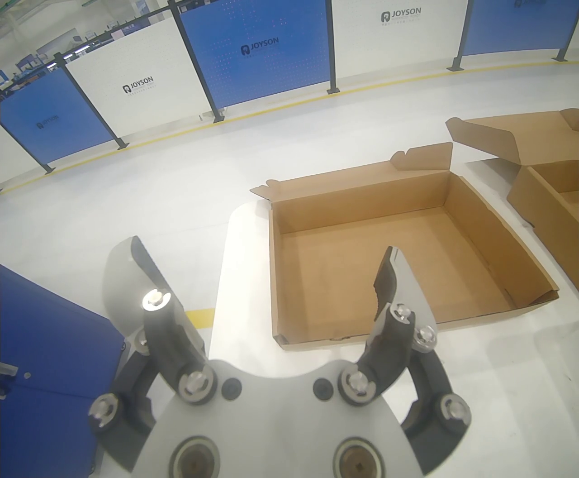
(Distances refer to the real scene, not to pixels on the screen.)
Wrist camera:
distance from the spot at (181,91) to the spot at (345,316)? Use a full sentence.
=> The vector from the spot at (181,91) to the spot at (345,316) has a length of 3.31 meters.
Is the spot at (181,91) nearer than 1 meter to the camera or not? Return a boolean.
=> False
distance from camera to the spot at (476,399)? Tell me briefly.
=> The depth at the spot at (476,399) is 0.21 meters.
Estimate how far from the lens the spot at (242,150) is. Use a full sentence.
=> Seen from the camera, the spot at (242,150) lies at a depth of 2.22 meters.
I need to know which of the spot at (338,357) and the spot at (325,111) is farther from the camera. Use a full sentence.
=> Of the two, the spot at (338,357) and the spot at (325,111), the farther is the spot at (325,111).
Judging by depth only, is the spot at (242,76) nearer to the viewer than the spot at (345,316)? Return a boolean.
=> False
